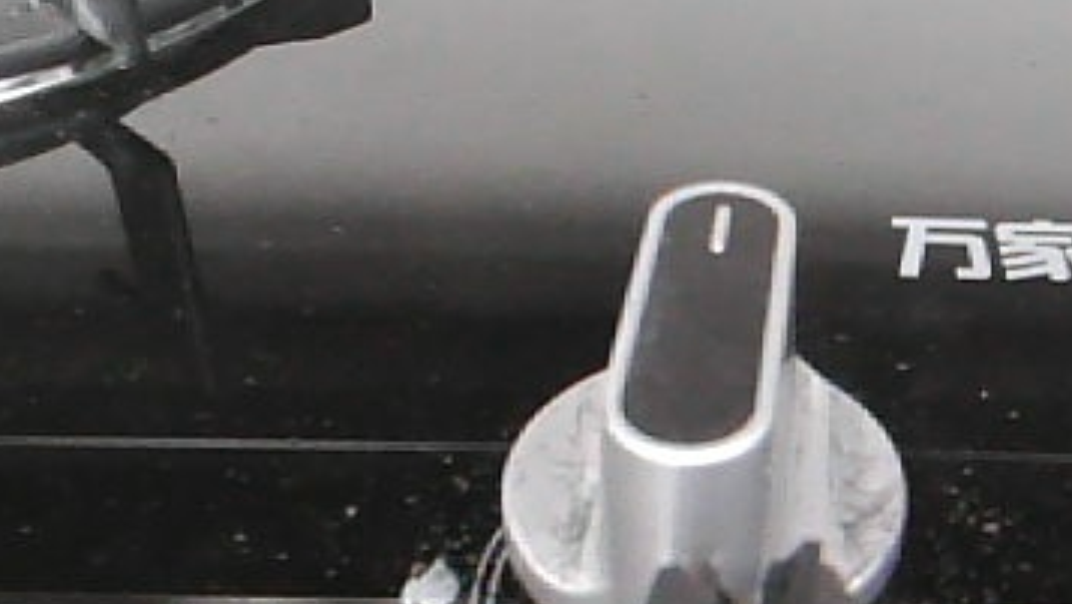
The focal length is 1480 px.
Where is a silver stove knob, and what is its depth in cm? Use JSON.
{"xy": [704, 452], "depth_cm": 12.3}
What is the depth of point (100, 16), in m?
0.25
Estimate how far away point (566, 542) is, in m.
0.14
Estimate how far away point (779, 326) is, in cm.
13.6
